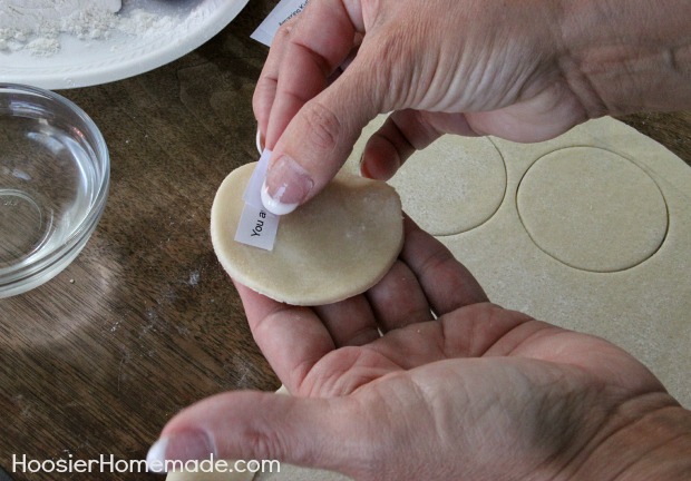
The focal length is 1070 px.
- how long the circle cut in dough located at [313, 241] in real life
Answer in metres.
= 0.072
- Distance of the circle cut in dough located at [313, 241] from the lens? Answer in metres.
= 0.409
